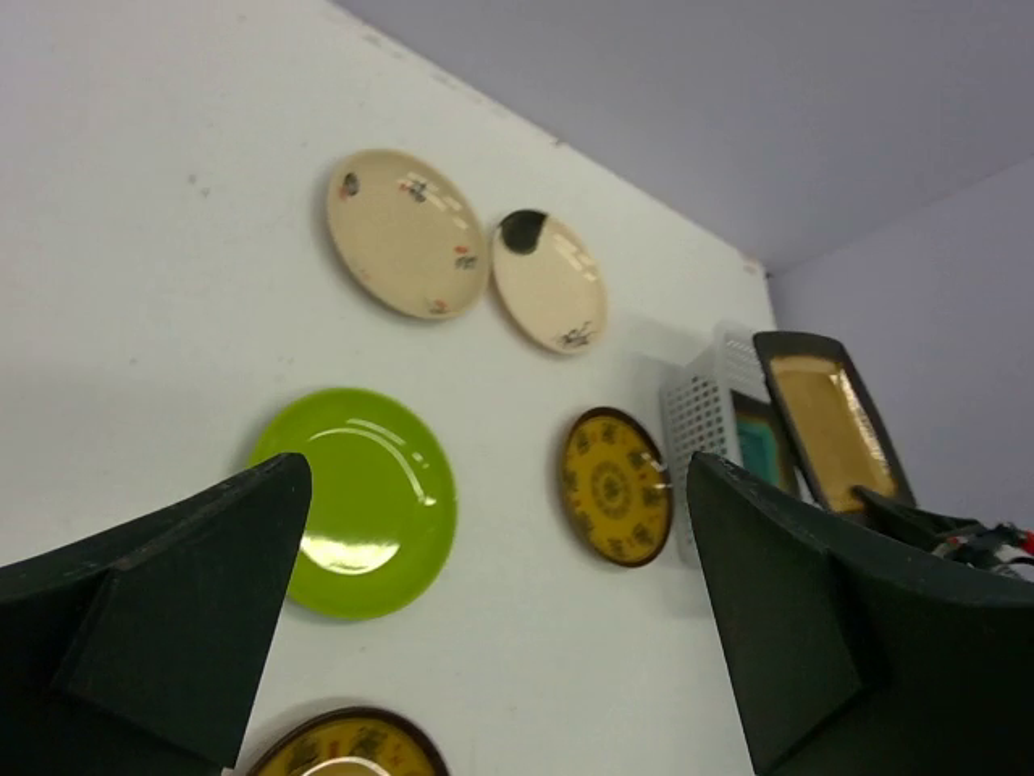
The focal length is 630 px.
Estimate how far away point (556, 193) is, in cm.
66.5
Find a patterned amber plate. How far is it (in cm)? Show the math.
Position in the image: (616, 484)
Endpoints: (608, 408), (624, 564)
Size in pixels = √((624 - 608)² + (564 - 408)²) = 157 px
Physical size ≈ 14.4 cm
Distance from the camera = focal length × physical size / size in pixels = 630 × 14.4 / 157 = 57.8 cm
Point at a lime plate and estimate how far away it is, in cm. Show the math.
Position in the image: (382, 510)
Endpoints: (329, 390), (392, 611)
Size in pixels = √((392 - 329)² + (611 - 390)²) = 230 px
Physical size ≈ 14.8 cm
Distance from the camera = focal length × physical size / size in pixels = 630 × 14.8 / 230 = 40.5 cm
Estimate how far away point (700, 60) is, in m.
0.620
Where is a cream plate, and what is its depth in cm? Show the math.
Position in the image: (407, 235)
Endpoints: (345, 159), (467, 308)
Size in pixels = √((467 - 345)² + (308 - 159)²) = 193 px
Physical size ≈ 14.8 cm
Distance from the camera = focal length × physical size / size in pixels = 630 × 14.8 / 193 = 48.3 cm
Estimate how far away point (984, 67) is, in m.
0.642
